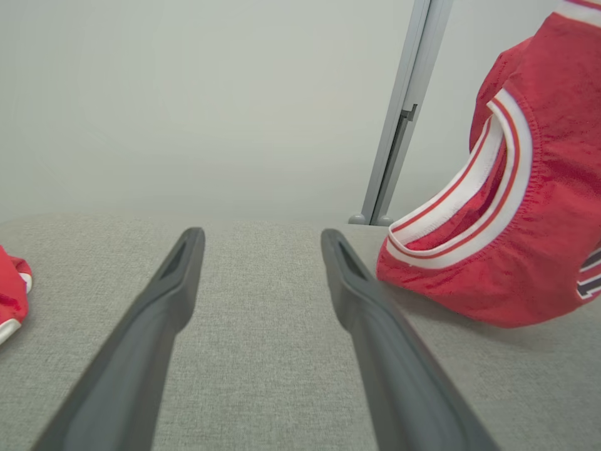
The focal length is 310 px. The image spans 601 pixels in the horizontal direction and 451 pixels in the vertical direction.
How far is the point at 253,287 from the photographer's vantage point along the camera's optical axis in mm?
295

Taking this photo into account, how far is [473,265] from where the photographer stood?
0.251 metres

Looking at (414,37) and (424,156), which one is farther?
(424,156)

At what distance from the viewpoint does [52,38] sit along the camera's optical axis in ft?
1.694

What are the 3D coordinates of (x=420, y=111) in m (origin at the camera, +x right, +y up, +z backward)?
(0.252, 0.240, -0.664)

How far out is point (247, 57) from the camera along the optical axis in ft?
1.884

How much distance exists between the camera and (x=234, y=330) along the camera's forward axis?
248 mm

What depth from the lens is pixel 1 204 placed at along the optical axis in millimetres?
669

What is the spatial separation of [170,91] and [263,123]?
0.198m

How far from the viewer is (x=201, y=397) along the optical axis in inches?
7.80

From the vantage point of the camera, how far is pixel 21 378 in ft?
0.615

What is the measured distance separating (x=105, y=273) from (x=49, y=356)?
3.81 inches

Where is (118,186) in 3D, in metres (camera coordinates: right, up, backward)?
(-0.424, 0.090, -0.678)

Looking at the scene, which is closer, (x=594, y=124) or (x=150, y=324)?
(x=150, y=324)

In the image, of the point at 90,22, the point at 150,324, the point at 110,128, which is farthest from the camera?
the point at 110,128

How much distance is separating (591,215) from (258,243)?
0.950 feet

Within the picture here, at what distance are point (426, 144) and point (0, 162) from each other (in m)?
0.969

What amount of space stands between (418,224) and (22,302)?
32.9cm

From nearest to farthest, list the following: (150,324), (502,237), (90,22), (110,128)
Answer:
1. (150,324)
2. (502,237)
3. (90,22)
4. (110,128)

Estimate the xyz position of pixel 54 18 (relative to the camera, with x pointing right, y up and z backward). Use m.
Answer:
(-0.455, 0.386, -0.502)

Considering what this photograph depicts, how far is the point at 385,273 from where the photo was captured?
295 millimetres

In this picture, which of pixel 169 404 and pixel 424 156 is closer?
pixel 169 404

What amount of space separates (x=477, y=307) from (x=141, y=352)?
0.273m
